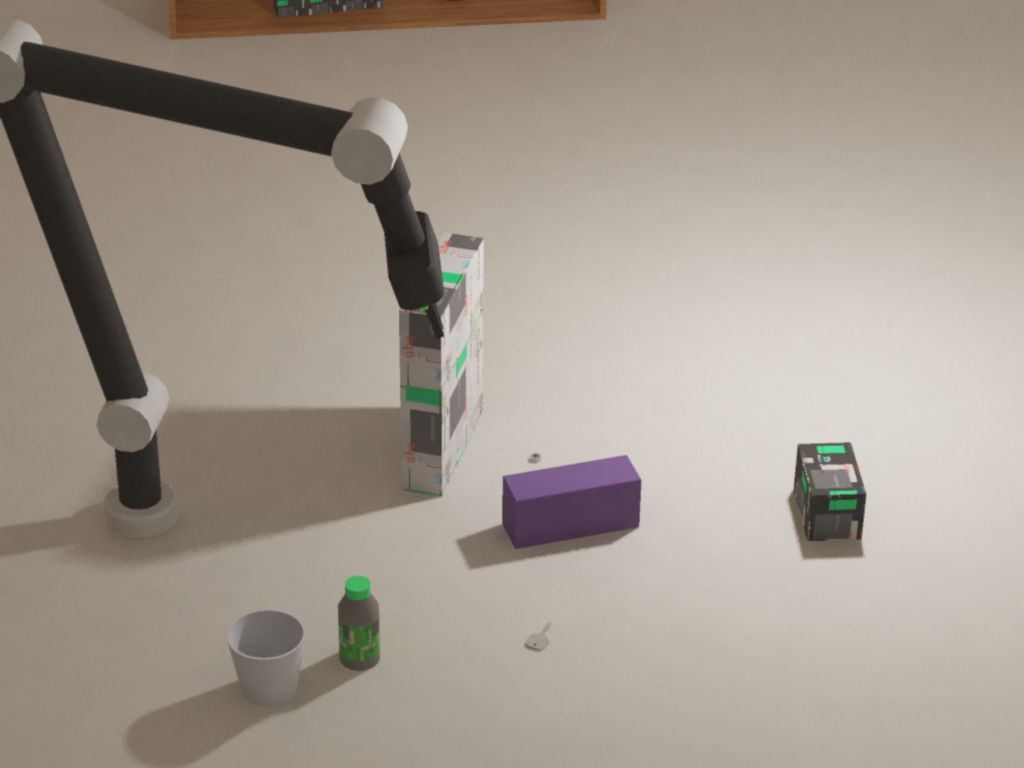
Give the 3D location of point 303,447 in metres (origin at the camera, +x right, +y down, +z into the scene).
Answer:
(-0.277, 0.084, 3.458)

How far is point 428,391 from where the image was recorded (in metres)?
3.28

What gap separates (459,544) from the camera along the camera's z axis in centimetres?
328.7

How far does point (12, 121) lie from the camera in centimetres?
299.5

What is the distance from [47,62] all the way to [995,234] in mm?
1606

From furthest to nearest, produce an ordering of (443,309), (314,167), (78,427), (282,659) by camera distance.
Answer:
(314,167) → (78,427) → (443,309) → (282,659)

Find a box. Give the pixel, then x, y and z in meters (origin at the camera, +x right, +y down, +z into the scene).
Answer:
[442,371], at (-0.087, -0.016, 3.265)

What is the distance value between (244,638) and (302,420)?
0.53 meters

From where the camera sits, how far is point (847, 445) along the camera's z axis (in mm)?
3350

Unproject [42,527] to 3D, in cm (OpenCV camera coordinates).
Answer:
(-59.6, 18.2, 330.6)

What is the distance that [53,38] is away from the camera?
14.599ft

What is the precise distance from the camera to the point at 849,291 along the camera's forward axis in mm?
3799

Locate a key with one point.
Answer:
[538,639]

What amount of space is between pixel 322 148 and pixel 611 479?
2.061ft

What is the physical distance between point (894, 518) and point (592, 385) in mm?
484

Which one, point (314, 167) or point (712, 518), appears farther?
point (314, 167)

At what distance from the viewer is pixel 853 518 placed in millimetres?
3283

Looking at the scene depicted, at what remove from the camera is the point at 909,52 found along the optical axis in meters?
4.44

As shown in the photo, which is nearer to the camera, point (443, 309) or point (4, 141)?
point (443, 309)
